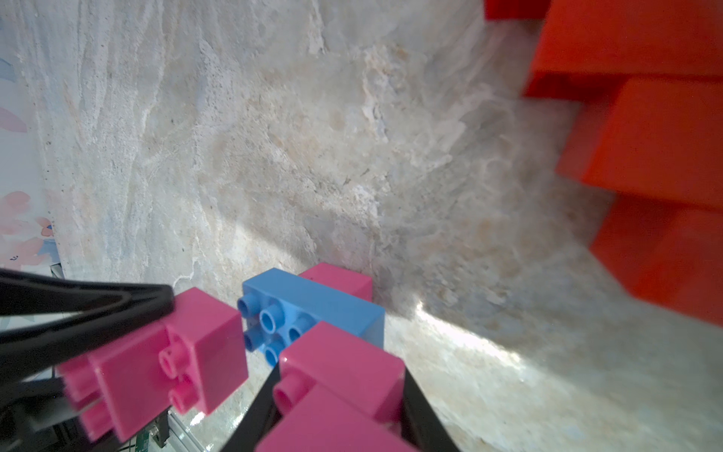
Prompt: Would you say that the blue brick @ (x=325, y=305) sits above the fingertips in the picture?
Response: Yes

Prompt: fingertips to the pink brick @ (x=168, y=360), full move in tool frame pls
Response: 5.8 centimeters to the left, then 1.5 centimeters up, then 0.7 centimeters back

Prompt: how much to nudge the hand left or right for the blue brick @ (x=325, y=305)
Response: 0.9 centimeters to the left

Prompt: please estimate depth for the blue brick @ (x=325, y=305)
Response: About 9.8 centimeters

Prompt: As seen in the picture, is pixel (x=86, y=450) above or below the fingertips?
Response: Below

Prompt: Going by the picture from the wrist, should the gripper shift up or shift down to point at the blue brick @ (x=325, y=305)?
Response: Up

